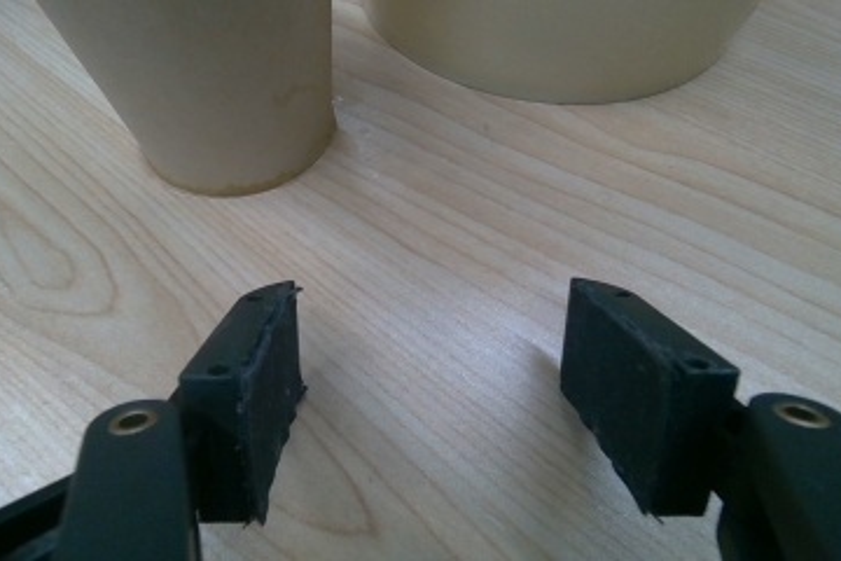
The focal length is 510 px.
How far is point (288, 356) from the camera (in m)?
0.08
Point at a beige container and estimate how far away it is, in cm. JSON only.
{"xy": [564, 52], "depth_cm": 13.8}
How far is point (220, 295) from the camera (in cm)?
11.9
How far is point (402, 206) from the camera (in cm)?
13.3
